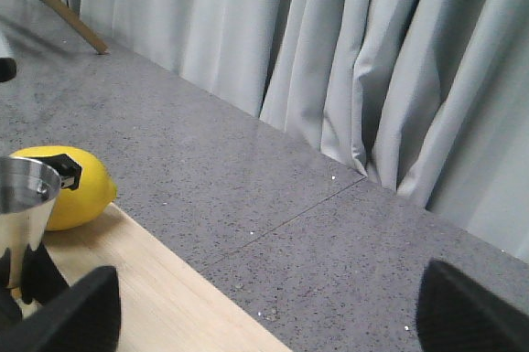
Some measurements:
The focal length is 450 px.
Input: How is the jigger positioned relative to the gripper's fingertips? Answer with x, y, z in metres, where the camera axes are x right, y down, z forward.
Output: -0.125, -0.025, 0.102
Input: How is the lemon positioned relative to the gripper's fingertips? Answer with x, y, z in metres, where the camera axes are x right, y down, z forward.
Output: -0.148, -0.007, 0.219
